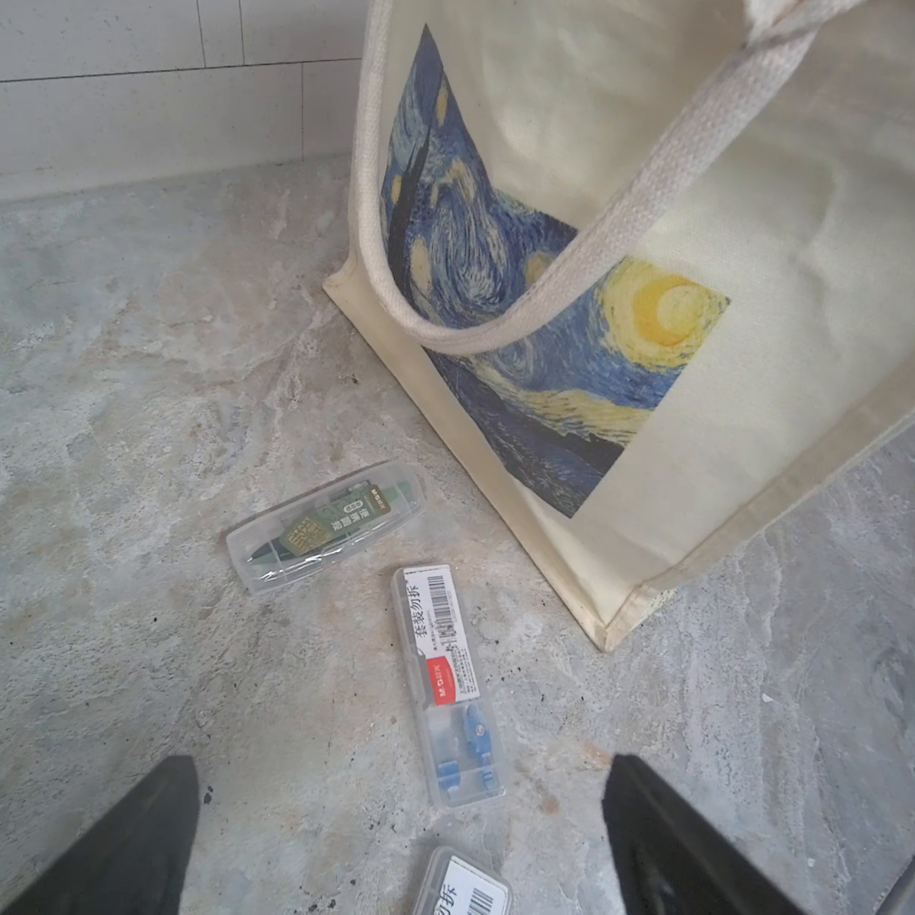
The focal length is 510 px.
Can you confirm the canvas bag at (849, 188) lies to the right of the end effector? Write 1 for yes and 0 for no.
1
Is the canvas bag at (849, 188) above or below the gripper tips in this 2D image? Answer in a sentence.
The canvas bag at (849, 188) appears above the gripper tips in the 2D image.
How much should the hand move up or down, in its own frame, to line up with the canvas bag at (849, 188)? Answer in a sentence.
For the arm to point straight at the canvas bag at (849, 188), its up/down shift in the gripper's frame is 92 millimeters up.
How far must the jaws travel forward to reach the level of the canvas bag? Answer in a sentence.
Counting only the direction the gripper points, the canvas bag is ahead of the jaw tips by 104 millimeters.
